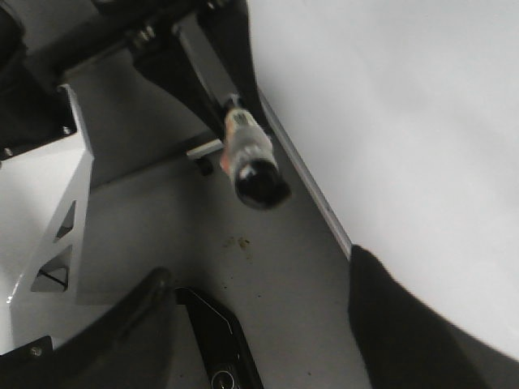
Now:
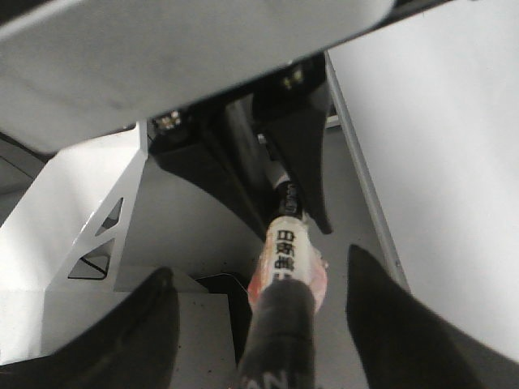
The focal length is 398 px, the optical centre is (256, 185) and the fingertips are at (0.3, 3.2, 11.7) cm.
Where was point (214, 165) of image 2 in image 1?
[181, 70]
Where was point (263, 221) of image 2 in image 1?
[220, 119]
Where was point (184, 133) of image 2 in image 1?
[158, 43]
